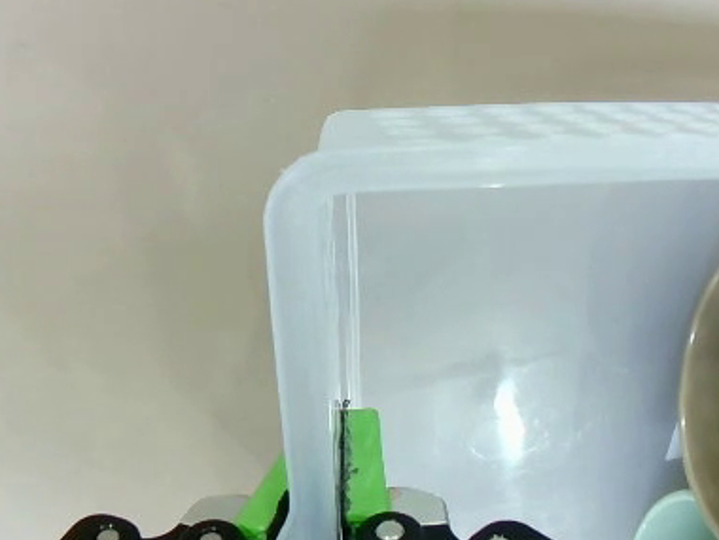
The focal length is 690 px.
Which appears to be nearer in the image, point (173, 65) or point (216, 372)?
point (173, 65)

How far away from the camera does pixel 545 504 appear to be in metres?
0.22

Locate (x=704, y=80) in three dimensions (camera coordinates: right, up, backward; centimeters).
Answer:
(10.0, 5.3, -17.5)

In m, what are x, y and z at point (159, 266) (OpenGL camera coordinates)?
(-0.063, 0.001, -0.211)

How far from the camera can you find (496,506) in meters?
0.22

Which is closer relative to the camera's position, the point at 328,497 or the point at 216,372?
the point at 328,497

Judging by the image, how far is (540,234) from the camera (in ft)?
0.60

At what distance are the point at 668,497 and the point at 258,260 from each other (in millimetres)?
158

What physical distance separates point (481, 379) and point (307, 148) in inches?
3.28

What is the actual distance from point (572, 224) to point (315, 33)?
0.09 meters

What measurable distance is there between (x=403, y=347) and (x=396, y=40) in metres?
0.09

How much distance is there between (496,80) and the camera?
7.10 inches

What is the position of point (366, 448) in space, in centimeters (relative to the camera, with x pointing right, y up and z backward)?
(0.1, -3.3, -12.4)

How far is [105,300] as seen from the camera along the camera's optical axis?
0.712 ft

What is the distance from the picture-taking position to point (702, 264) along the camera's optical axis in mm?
184

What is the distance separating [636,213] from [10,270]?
0.20m

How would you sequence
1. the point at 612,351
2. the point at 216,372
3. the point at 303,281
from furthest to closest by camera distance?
1. the point at 216,372
2. the point at 612,351
3. the point at 303,281

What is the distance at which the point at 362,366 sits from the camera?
0.20 meters

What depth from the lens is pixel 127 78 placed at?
18.5 cm

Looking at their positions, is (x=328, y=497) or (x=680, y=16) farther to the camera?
(x=680, y=16)

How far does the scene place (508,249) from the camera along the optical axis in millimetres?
183

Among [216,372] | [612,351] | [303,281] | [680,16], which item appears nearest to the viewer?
[303,281]

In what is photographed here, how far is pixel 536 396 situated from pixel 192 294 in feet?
0.37
